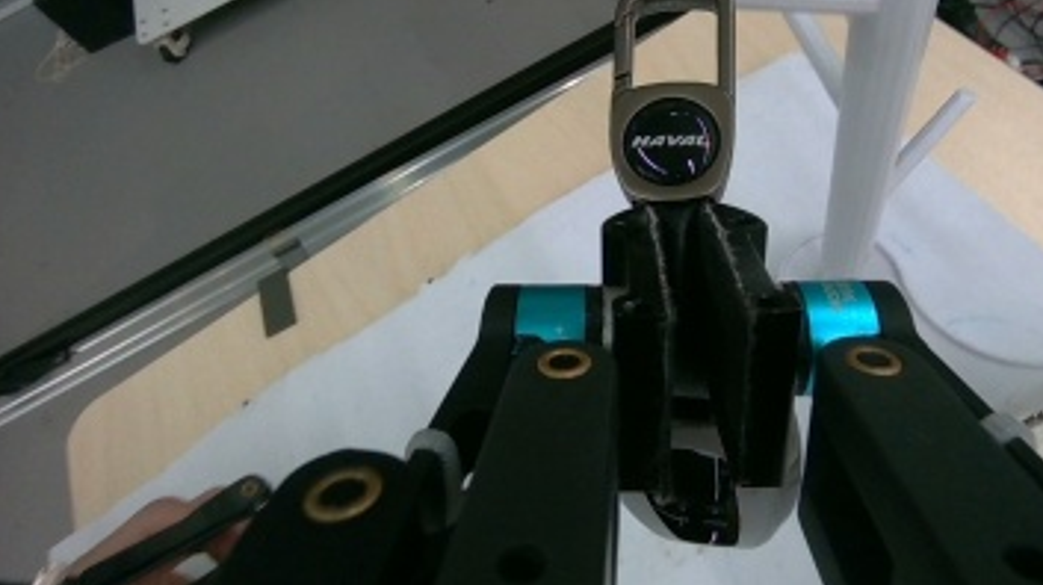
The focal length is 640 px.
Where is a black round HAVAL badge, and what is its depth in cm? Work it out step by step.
Position in the image: (669, 131)
Edges: (624, 141), (716, 141)
Size in the image = 716 - 624 = 92 px
Physical size ≈ 1.6 cm
Depth = focal length * physical size / size in the image = 640 * 1.6 / 92 = 11.1 cm
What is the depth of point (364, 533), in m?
0.052
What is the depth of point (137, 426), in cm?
39.1
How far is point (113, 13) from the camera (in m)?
1.797
